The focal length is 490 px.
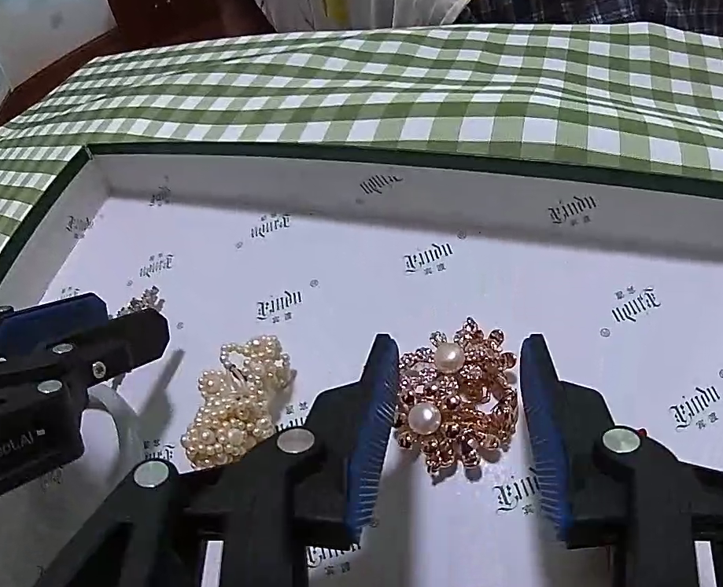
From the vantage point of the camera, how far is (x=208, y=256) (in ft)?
0.677

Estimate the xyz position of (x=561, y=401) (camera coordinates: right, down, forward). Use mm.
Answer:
(39, 23, 89)

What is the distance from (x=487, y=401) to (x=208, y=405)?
0.280 ft

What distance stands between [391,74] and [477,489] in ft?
0.817

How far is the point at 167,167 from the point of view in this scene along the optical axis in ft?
0.721

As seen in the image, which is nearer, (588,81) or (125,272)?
(125,272)

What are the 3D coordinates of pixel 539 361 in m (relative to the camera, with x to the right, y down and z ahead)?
(0.039, 0.016, 0.104)

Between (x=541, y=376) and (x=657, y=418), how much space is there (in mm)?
60

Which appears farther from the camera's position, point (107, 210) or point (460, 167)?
point (107, 210)

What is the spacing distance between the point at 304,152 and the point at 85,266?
13.7cm

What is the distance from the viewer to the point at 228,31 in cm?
162.4

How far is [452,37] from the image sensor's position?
30.1cm

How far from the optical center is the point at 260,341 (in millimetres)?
153

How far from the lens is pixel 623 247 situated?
0.520ft

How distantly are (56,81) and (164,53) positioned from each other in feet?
6.758

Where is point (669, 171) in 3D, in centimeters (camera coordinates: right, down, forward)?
(12.6, -4.9, 16.7)

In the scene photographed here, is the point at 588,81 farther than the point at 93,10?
No

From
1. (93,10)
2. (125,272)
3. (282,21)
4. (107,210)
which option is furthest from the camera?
(93,10)

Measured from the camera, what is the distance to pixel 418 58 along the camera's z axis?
29.1 centimetres

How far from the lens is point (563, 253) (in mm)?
165

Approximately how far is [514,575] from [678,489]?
0.070 meters

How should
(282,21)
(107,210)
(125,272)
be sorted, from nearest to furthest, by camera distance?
(125,272)
(107,210)
(282,21)

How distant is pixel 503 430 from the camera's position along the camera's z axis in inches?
5.22
